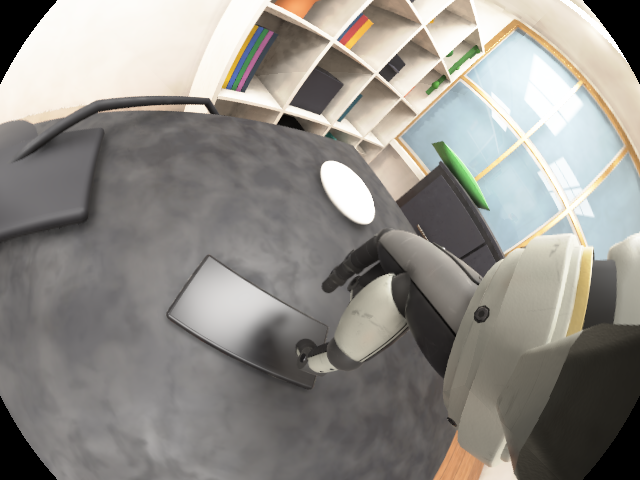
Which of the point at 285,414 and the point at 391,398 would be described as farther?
the point at 391,398

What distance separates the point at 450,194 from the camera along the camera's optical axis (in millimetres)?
1252

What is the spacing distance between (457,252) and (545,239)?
1539 millimetres

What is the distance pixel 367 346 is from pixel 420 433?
28.3 cm

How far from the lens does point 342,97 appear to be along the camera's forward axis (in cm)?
119.5

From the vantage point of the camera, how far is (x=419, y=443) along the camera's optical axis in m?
0.176

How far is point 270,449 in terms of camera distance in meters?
0.111

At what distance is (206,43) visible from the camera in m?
0.883

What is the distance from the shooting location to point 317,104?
118.9 cm

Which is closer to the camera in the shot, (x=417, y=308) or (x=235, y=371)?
(x=417, y=308)

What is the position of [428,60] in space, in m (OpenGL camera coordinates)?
(0.809, 1.339, -1.053)

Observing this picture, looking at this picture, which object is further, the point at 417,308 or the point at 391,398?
the point at 391,398

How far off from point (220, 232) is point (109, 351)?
0.504 ft

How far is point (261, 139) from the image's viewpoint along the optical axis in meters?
0.331

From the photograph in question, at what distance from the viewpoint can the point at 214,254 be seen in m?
0.184

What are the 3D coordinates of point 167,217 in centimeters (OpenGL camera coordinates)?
(-14.7, 2.2, -17.0)

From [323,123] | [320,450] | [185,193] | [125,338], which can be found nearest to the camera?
[125,338]

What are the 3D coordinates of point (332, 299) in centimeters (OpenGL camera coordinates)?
(1.4, -6.8, -23.9)

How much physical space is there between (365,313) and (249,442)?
0.153m

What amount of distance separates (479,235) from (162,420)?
1.591 metres

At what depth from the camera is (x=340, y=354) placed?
0.081 m

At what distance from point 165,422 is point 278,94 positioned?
4.405 ft

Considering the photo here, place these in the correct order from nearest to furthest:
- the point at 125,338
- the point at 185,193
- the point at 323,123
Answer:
the point at 125,338
the point at 185,193
the point at 323,123
